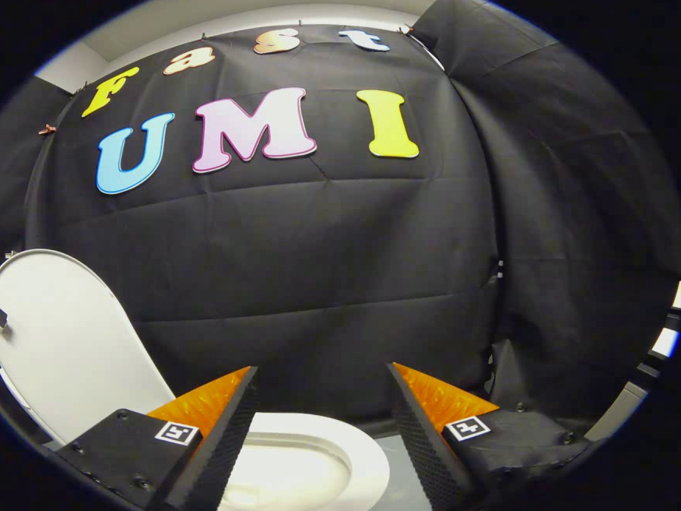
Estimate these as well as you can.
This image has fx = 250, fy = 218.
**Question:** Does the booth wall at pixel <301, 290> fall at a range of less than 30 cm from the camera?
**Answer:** No.

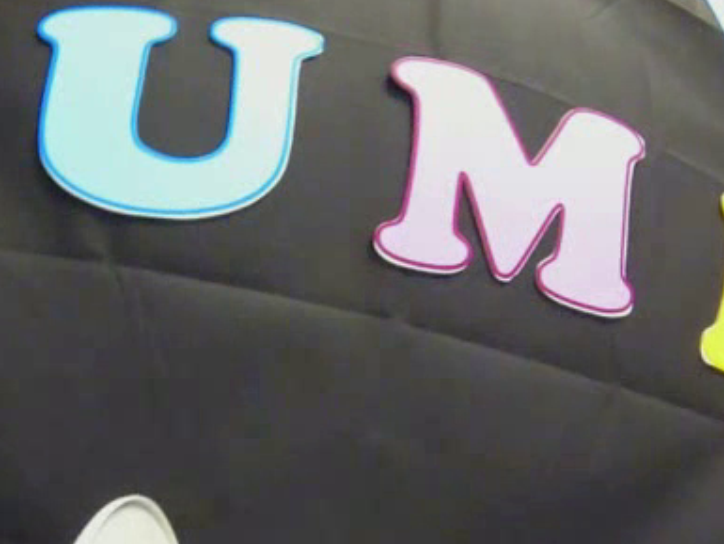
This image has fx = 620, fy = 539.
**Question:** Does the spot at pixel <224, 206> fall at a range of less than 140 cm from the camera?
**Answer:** Yes.

